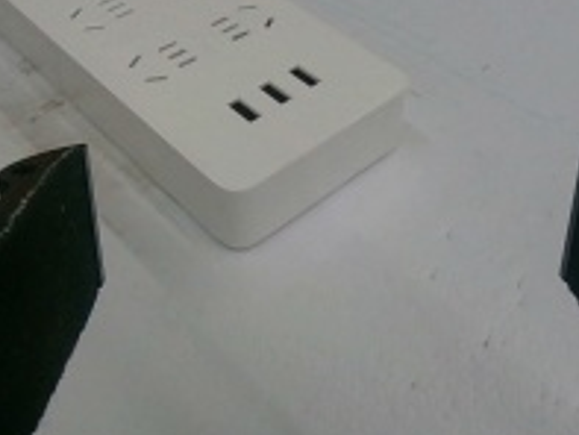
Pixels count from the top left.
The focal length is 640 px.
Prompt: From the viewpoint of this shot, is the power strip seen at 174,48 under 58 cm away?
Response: Yes.

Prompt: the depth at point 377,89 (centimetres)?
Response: I'd say 22.5 cm.

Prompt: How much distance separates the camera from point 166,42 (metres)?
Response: Somewhere near 0.240 m.

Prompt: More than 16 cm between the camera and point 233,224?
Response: Yes.

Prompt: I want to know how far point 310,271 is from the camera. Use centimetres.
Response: Roughly 21.1 cm.

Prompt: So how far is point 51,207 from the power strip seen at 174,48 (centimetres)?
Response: Roughly 15.5 cm in a straight line.

